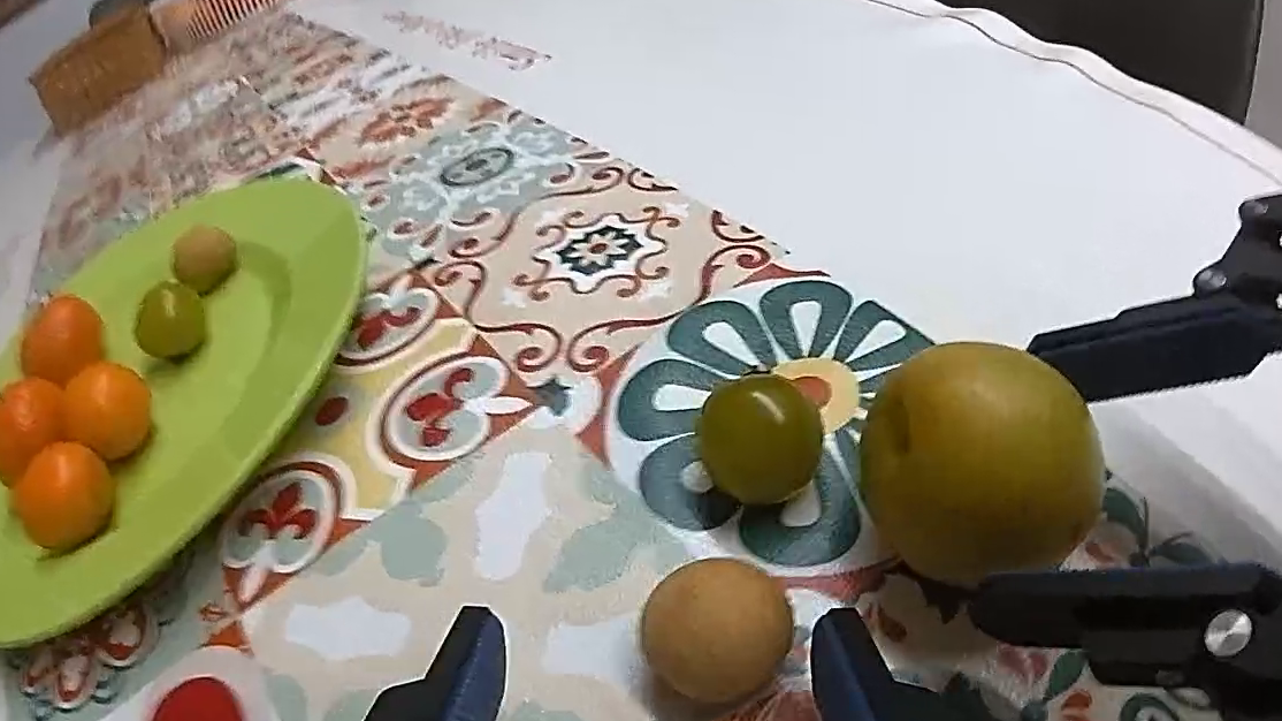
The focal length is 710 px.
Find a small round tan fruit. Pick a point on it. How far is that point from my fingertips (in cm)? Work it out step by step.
Where the fingertips would meet: pixel (656, 628), depth: about 13.1 cm
Small round tan fruit: pixel (718, 629), depth: about 11.9 cm
Forward = object depth - fingertip depth = 11.9 - 13.1 = -1.2 cm
Right of the fingertips: about 1.1 cm
Down from the fingertips: about -0.3 cm
Straight-line distance = sqrt(forward^2 + right^2 + down^2) = sqrt((-1.2)^2 + 1.1^2 + (-0.3)^2) = 1.7 cm
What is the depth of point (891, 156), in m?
0.252
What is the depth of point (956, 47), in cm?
33.0
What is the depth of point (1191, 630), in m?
0.079
